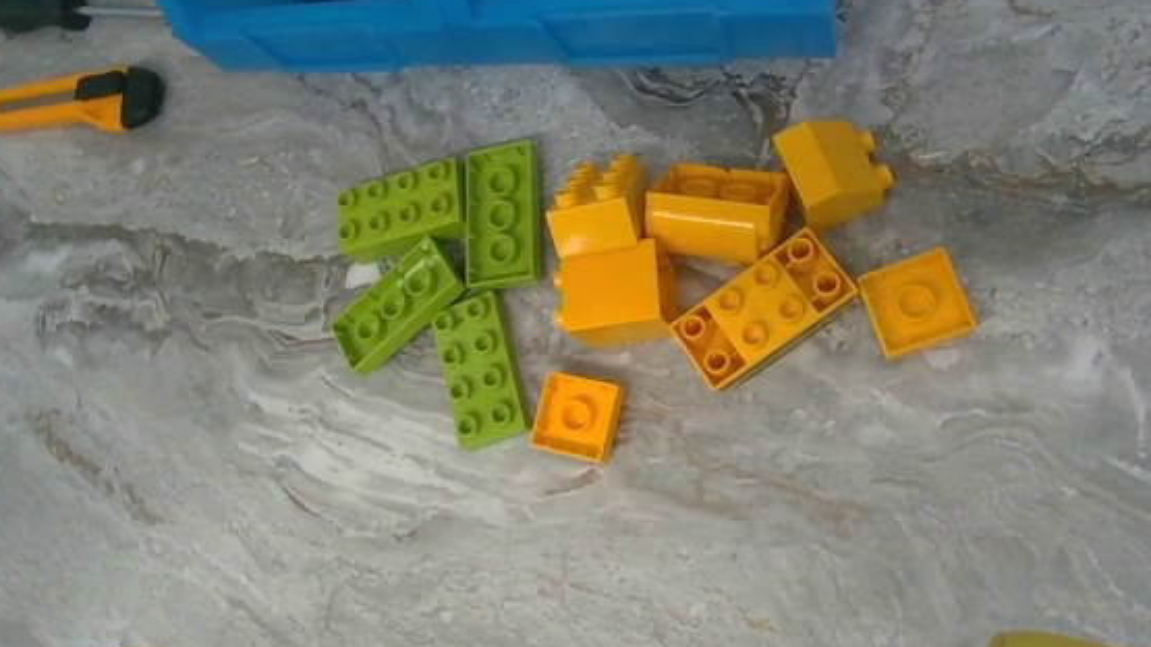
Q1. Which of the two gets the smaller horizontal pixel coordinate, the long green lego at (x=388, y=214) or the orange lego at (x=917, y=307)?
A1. the long green lego

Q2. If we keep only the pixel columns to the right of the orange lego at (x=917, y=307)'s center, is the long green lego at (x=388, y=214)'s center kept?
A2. no

